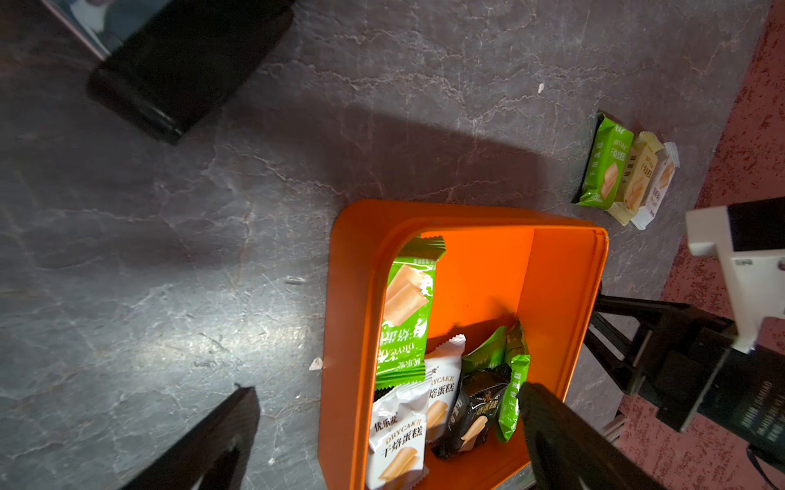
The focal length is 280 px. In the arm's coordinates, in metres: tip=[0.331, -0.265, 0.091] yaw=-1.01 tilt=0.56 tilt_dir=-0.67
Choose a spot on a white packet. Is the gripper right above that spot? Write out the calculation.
White packet: pixel (399, 428)
Going straight down, the gripper lands at: (356, 350)
Error right in the image ≈ 0.032 m
Error up in the image ≈ -0.075 m
Image right, in the arm's axes = (cos(yaw), sin(yaw)) = (cos(-1.01), sin(-1.01)) = (0.532, -0.847)
Image up, in the arm's axes = (-sin(yaw), cos(yaw)) = (0.847, 0.532)
Move = error right × image right + error up × image up = 0.032 × (0.532, -0.847) + (-0.075) × (0.847, 0.532) = (-0.047, -0.067) m
Goal = tip + move = (0.331, -0.265) + (-0.047, -0.067) = (0.284, -0.332) m
Distance to move = √((-0.047)² + (-0.067)²) = 0.082 m
Lined up (within 0.02 m)? 0.082 ≥ 0.02, so no
